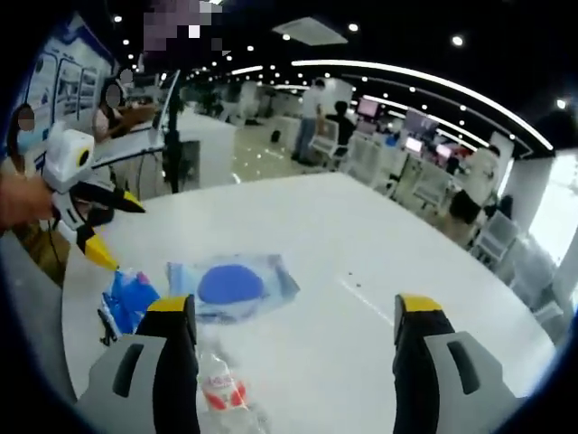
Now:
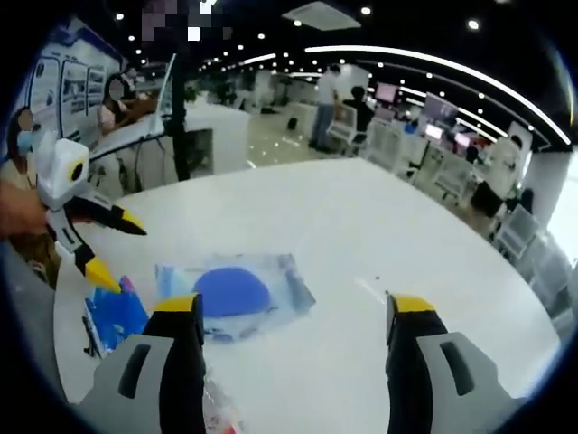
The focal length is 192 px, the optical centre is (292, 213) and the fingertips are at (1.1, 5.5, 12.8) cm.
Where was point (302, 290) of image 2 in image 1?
[288, 281]
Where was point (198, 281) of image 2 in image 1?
[204, 276]
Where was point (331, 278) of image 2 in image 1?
[312, 273]
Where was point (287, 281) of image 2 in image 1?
[277, 274]
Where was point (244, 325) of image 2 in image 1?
[244, 308]
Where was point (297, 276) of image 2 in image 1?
[284, 270]
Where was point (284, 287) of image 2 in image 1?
[275, 279]
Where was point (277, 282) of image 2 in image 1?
[269, 275]
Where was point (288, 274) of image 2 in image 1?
[277, 269]
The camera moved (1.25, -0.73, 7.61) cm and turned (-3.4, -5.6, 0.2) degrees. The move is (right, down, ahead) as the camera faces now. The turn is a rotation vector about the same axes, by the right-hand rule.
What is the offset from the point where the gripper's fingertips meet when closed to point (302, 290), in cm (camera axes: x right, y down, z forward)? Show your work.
Same point in image 1: (288, 281)
Lens distortion: too large to triangulate
Estimated depth: about 24.6 cm
Right of the camera: about 1.3 cm
Down from the camera: about 10.5 cm
Offset = (right, down, depth) - fingertips = (1.3, 10.5, 24.6) - (1.1, 5.5, 12.8) = (0.2, 5.0, 11.8) cm
Is that point where the fingertips would close? no
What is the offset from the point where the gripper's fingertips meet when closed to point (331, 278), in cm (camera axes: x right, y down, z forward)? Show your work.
Same point in image 1: (312, 273)
Lens distortion: small
With the camera's turn undone = (312, 273) rotated by (3.4, 5.6, -0.2) degrees = (331, 261)
Shift in y = 261 - 278 = -17 px
Pixels from centre = 261 - 213 = 48 px
Depth = (focal length * move down - pixels from centre * move ahead) / shift = (192 * (-0.73) - 48 * 7.61) / (-17) = (-140.16 - 365.28) / (-17) = -505.44 / (-17) = 29.7 cm
Right of the camera: about 6.4 cm
Down from the camera: about 10.5 cm
Offset = (right, down, depth) - fingertips = (6.4, 10.5, 29.7) - (1.1, 5.5, 12.8) = (5.3, 5.0, 16.9) cm
Is that point where the fingertips would close? no
